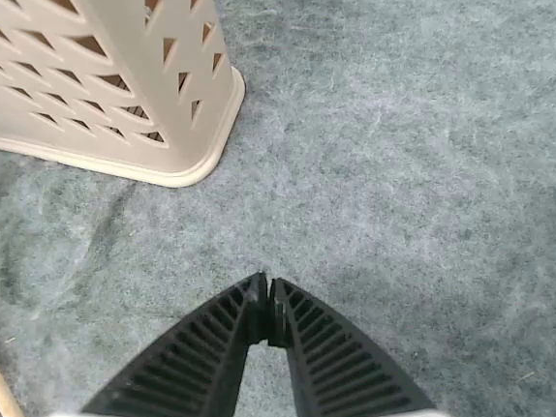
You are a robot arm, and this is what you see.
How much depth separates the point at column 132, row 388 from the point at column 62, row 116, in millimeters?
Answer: roughly 95 mm
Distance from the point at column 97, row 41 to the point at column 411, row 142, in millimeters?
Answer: roughly 132 mm
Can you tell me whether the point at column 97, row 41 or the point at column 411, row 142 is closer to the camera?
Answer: the point at column 97, row 41
